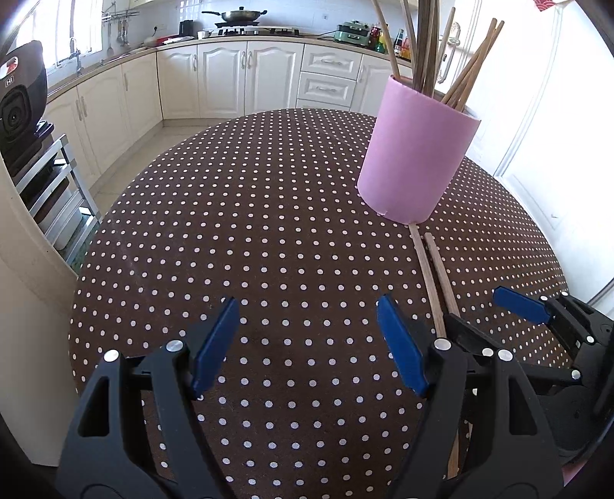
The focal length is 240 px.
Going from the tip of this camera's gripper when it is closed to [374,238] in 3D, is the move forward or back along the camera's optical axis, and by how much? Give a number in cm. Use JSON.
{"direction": "forward", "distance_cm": 4.9}

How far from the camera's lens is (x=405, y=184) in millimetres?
170

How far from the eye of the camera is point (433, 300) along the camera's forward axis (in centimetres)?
14.7

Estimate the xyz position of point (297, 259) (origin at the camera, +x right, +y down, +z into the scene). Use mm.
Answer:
(-8, 15, 157)

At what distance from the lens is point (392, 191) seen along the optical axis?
0.181 metres

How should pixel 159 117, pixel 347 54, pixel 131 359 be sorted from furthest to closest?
pixel 159 117 → pixel 347 54 → pixel 131 359

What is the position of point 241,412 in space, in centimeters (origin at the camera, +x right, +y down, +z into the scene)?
(-3.4, 8.8, 9.1)

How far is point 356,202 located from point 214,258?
126 mm

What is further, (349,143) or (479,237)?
(349,143)

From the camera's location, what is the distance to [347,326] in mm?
131

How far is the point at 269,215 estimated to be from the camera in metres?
0.180

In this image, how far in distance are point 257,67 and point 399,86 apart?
5.535 ft

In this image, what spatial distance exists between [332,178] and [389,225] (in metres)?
0.071

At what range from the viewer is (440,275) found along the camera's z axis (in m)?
0.160

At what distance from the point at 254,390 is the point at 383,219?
0.529ft

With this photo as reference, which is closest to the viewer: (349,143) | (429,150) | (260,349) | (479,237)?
(260,349)

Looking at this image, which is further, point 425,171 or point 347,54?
point 347,54

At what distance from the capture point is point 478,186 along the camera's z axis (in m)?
0.276

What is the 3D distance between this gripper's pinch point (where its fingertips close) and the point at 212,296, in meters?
0.058

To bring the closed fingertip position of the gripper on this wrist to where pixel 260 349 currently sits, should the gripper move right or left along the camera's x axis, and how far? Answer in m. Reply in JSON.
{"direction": "left", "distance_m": 0.026}

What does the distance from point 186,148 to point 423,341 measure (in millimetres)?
278

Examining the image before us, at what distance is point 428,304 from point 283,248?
10.9 cm

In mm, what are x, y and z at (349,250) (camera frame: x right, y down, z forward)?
(28, 9, 169)

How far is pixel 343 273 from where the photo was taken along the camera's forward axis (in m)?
0.155

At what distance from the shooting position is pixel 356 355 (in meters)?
0.120

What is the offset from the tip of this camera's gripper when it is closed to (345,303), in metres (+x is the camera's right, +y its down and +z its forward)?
(0.023, 0.006, 0.011)
